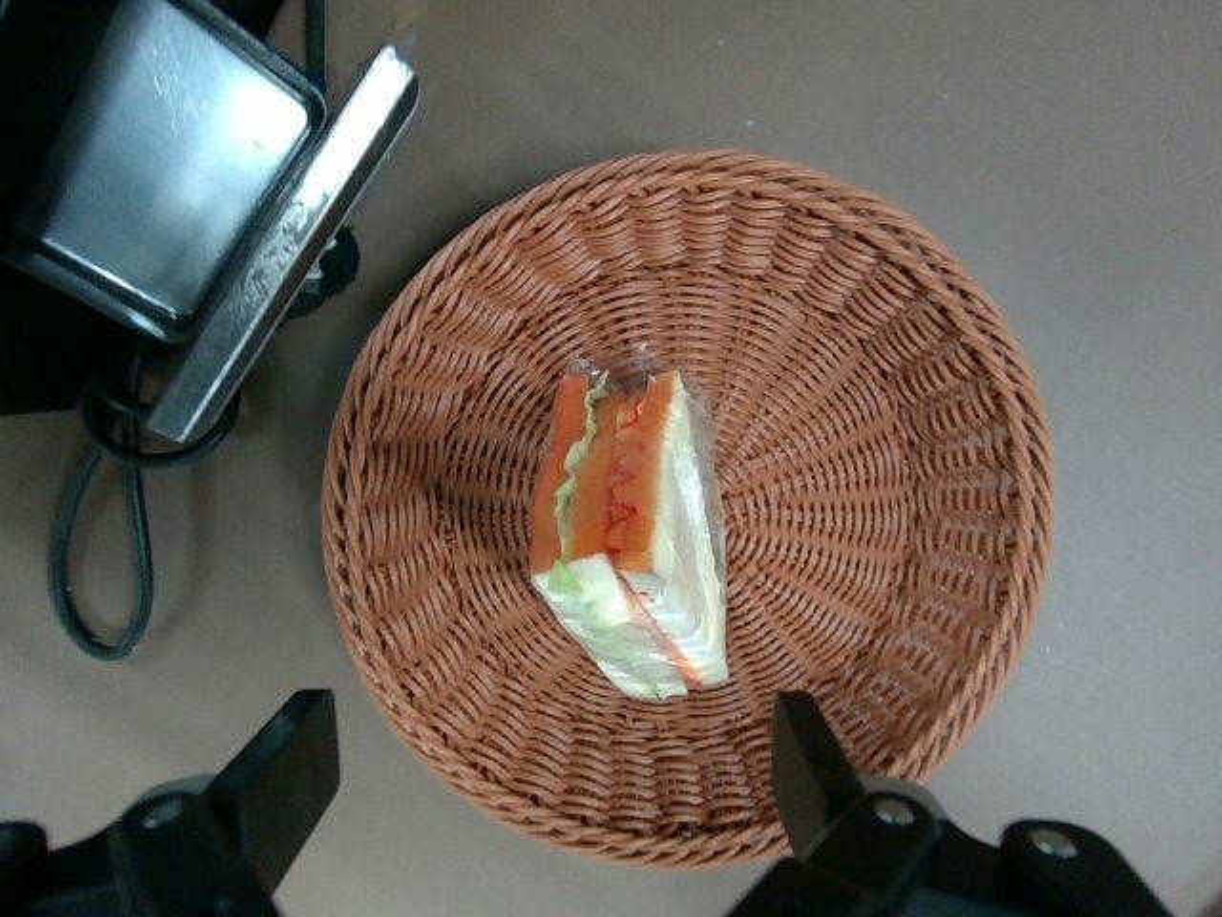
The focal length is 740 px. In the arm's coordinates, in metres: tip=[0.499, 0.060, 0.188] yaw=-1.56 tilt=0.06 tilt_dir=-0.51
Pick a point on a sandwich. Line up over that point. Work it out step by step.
Sandwich: at (631, 537)
Spot straight below the gripper: (569, 615)
Gap right in the image ≈ 0.018 m
Gap up in the image ≈ 0.026 m
Image right, in the arm's axes = (cos(yaw), sin(yaw)) = (cos(-1.56), sin(-1.56)) = (0.011, -1.000)
Image up, in the arm's axes = (-sin(yaw), cos(yaw)) = (1.000, 0.011)
Move = gap right · image right + gap up · image up = 0.018 · (0.011, -1.000) + 0.026 · (1.000, 0.011) = (0.026, -0.018) m
New position = tip + move = (0.499, 0.060) + (0.026, -0.018) = (0.525, 0.042) m
Length of the move = √(0.026² + (-0.018)²) = 0.032 m
Lined up to begin with (within 0.02 m)? 0.032 ≥ 0.02, so no
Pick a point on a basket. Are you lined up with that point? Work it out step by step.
Basket: at (898, 383)
Spot straight below the gripper: (569, 615)
Gap right in the image ≈ 0.143 m
Gap up in the image ≈ 0.069 m
Image right, in the arm's axes = (cos(yaw), sin(yaw)) = (cos(-1.56), sin(-1.56)) = (0.011, -1.000)
Image up, in the arm's axes = (-sin(yaw), cos(yaw)) = (1.000, 0.011)
Move = gap right · image right + gap up · image up = 0.143 · (0.011, -1.000) + 0.069 · (1.000, 0.011) = (0.071, -0.142) m
New position = tip + move = (0.499, 0.060) + (0.071, -0.142) = (0.570, -0.082) m
Length of the move = √(0.071² + (-0.142)²) = 0.159 m
Lined up (within 0.02 m)? 0.159 ≥ 0.02, so no
